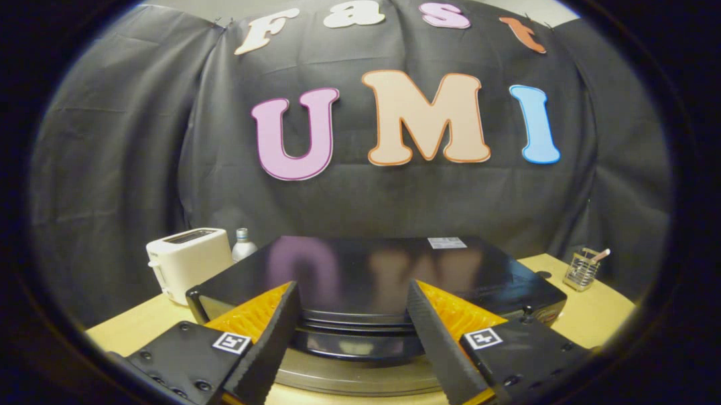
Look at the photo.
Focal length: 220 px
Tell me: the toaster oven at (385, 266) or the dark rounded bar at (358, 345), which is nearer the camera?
The dark rounded bar, by the look of it.
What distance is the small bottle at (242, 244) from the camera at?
410 millimetres, roughly.
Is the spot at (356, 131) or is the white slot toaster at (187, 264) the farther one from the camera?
the spot at (356, 131)
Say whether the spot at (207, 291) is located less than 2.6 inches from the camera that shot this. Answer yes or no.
no
